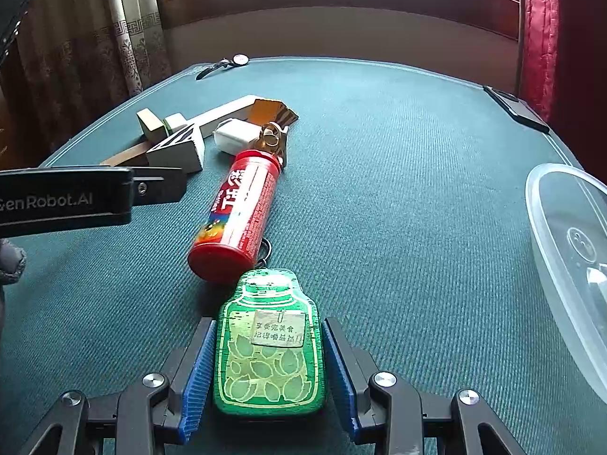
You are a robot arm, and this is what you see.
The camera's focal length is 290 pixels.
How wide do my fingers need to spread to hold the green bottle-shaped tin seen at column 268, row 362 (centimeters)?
That'd be about 4 centimeters.

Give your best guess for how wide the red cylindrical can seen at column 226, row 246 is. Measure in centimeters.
About 3 centimeters.

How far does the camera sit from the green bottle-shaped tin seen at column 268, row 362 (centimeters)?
About 10 centimeters.

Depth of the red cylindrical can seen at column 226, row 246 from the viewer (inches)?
I'd say 5 inches.

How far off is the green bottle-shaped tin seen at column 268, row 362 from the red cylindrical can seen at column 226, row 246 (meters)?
I'd say 0.06 meters.

